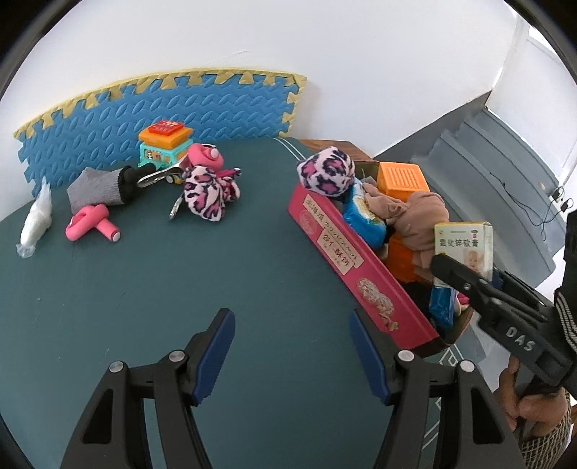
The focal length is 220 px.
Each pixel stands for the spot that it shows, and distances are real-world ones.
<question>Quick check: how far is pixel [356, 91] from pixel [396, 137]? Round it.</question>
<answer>35 centimeters</answer>
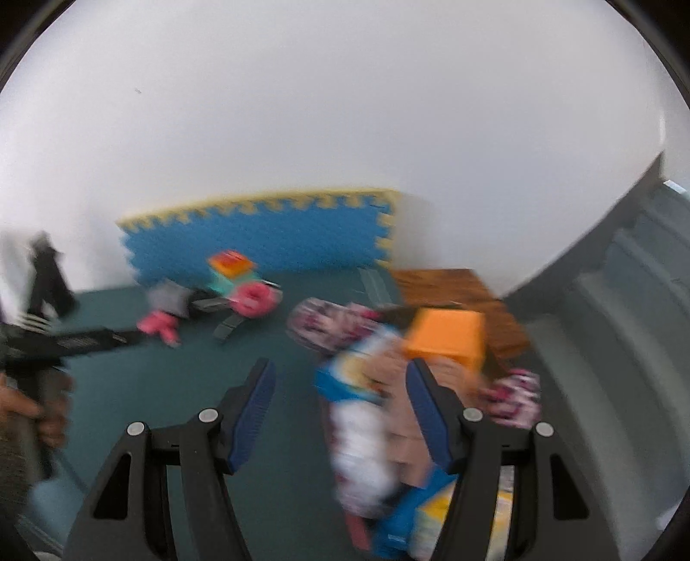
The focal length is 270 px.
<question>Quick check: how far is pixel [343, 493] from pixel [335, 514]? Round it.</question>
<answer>7 centimeters</answer>
